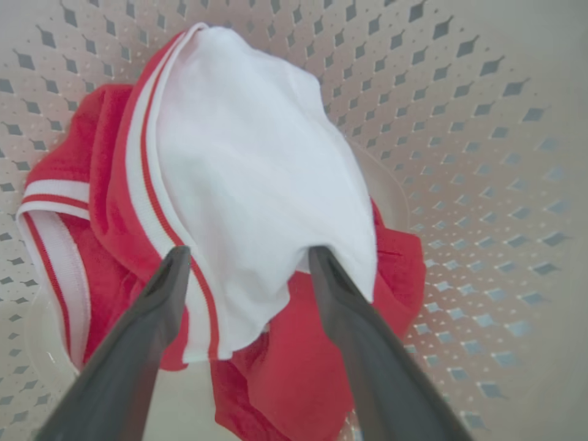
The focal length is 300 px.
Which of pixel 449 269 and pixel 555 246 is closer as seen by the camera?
pixel 555 246

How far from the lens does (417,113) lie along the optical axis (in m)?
0.161

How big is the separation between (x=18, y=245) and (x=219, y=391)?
0.154 metres

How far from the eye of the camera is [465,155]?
0.160m

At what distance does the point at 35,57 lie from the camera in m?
0.103

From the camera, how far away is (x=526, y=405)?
0.381ft

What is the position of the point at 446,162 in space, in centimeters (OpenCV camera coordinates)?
(8.2, -3.1, 17.1)

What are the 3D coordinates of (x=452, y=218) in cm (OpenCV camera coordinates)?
(9.0, -0.1, 18.2)

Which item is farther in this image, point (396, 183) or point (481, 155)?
point (396, 183)

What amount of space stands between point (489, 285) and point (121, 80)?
0.208 metres

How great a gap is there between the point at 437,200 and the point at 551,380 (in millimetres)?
102

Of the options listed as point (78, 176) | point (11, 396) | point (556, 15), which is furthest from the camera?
point (11, 396)

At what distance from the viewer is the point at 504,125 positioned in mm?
138

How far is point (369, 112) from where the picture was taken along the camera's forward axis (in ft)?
0.586

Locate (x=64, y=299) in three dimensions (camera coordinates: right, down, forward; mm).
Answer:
(-115, 41, 138)

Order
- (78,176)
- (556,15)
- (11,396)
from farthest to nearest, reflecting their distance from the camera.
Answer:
1. (11,396)
2. (78,176)
3. (556,15)

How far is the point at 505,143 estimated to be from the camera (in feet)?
0.467

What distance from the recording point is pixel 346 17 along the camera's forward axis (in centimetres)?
13.8

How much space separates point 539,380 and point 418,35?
0.465ft

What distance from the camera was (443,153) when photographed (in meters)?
0.169

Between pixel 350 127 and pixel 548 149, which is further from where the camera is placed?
pixel 350 127

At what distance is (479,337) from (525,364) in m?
0.023

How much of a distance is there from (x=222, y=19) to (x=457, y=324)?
196mm
